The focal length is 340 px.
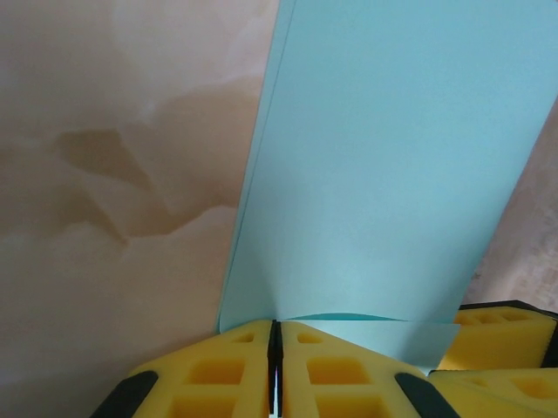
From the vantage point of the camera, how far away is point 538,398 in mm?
96

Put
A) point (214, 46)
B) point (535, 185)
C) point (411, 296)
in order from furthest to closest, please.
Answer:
point (535, 185)
point (411, 296)
point (214, 46)

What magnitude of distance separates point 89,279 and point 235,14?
2.14 inches

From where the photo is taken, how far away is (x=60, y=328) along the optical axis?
0.06m

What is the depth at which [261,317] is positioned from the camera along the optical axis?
0.09 m

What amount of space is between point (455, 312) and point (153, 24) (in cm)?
14.8

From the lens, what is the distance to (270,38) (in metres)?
0.07

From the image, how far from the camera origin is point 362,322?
0.11m

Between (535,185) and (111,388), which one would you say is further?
(535,185)

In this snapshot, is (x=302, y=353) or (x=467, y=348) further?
(x=467, y=348)

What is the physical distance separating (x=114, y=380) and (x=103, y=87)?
0.191 ft

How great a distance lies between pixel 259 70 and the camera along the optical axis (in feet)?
0.22

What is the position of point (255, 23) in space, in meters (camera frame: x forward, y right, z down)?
(0.064, -0.003, -0.035)

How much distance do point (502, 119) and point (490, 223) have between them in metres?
0.04

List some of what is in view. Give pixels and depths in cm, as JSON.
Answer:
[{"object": "paper", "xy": [392, 174], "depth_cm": 9.7}]

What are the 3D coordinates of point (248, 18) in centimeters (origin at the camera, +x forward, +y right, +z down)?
(6.3, -0.4, -3.6)

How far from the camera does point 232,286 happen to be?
81 millimetres

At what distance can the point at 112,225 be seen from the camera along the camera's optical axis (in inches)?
2.39
